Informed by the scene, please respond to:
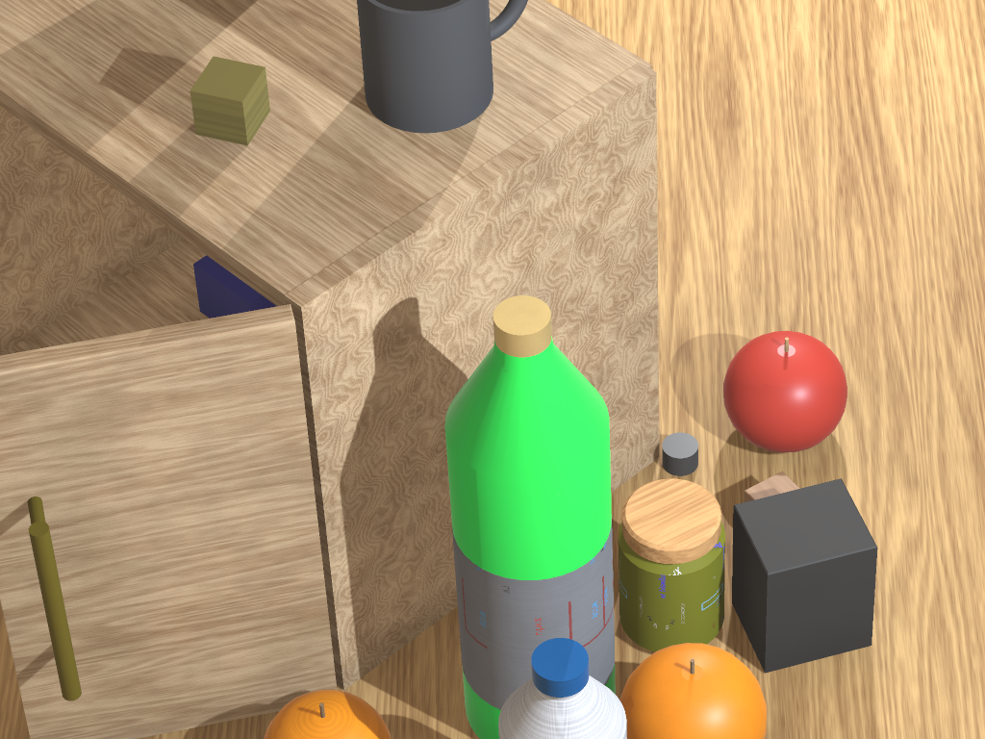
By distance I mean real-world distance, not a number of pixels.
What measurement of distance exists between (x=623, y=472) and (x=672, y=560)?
164 mm

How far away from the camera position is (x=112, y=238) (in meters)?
2.15

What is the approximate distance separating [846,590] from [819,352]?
187 millimetres

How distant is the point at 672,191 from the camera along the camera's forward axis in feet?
7.34

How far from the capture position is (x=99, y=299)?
2.17 m

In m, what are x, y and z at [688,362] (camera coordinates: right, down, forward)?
(0.126, -0.005, 2.119)

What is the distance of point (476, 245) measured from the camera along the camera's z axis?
180.3cm

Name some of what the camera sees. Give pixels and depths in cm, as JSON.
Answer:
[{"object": "bottle", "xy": [528, 512], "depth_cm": 174.4}, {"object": "cap", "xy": [680, 454], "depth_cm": 203.8}]

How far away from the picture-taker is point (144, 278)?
2178mm

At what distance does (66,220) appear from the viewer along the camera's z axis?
2.11m

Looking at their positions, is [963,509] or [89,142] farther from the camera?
[963,509]

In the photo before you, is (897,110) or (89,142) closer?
(89,142)

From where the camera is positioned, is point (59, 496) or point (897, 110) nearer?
point (59, 496)

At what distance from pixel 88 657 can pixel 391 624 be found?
0.19m

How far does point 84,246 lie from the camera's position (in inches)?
84.10

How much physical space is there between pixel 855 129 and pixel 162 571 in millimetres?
689

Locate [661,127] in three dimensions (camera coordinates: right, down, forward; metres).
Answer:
(0.117, -0.168, 2.287)

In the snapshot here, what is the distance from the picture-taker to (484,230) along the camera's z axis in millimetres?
1801
